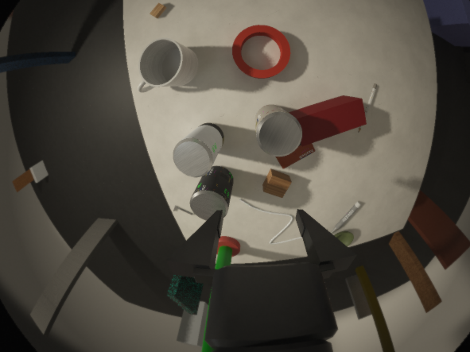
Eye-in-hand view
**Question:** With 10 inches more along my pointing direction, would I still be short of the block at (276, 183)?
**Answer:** no

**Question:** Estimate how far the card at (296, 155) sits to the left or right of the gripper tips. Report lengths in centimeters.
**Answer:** About 9.7 centimeters right.

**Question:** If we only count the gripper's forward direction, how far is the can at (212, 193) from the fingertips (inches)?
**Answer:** Close to 4.8 inches.

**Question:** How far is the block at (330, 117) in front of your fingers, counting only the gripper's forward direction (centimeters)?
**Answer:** About 14.6 centimeters.

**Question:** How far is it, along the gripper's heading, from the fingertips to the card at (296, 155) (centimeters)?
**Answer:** Something like 22.3 centimeters.

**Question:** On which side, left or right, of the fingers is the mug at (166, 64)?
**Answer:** Left for the mug at (166, 64).

